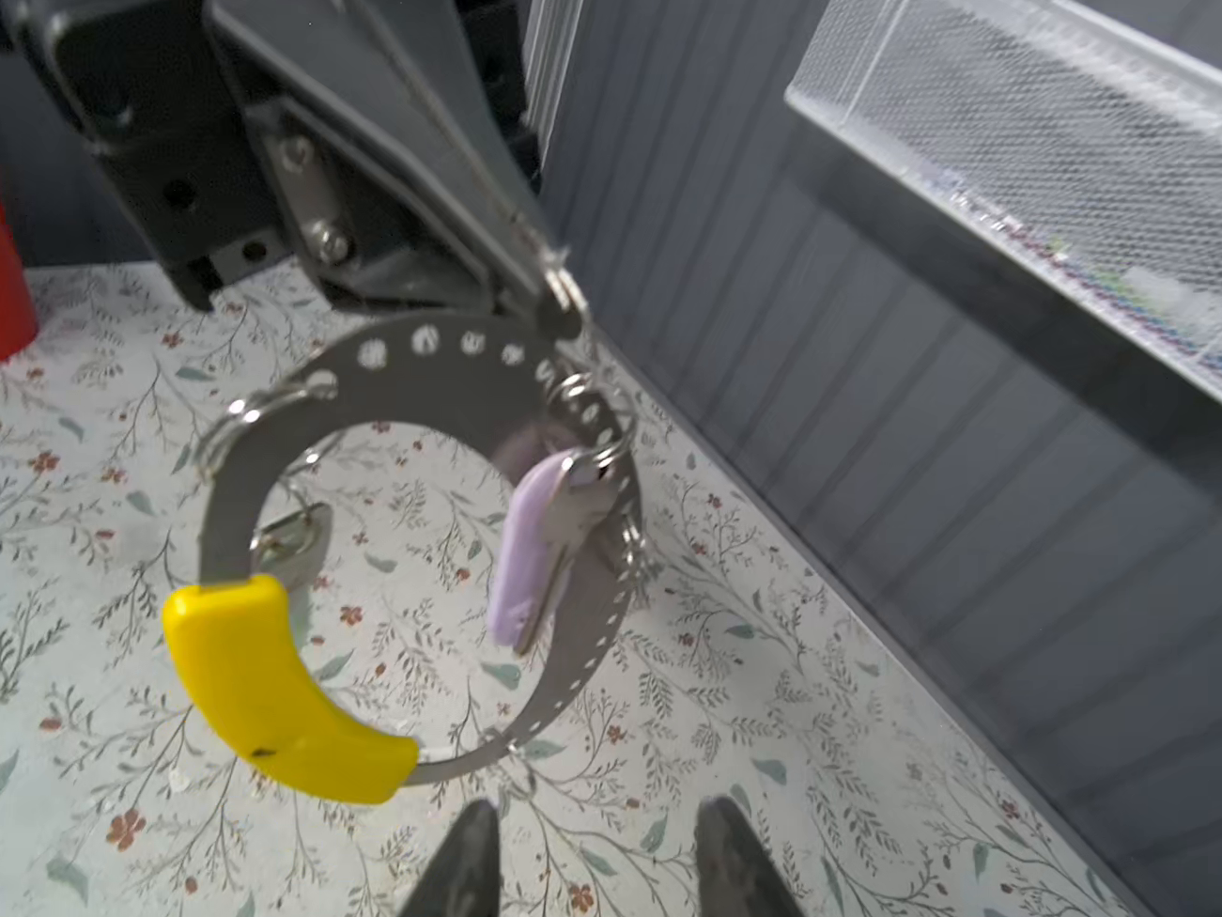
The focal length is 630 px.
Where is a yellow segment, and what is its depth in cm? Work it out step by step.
Pixel: (289, 732)
Edge pixels: (188, 587), (371, 802)
Size in pixels = √((371 − 188)² + (802 − 587)²) = 282 px
True size ≈ 4.6 cm
Depth = focal length × true size ÷ size in pixels = 630 × 4.6 ÷ 282 = 10.3 cm
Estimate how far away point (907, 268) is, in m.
0.577
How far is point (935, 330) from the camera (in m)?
0.573
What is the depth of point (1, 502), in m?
0.448
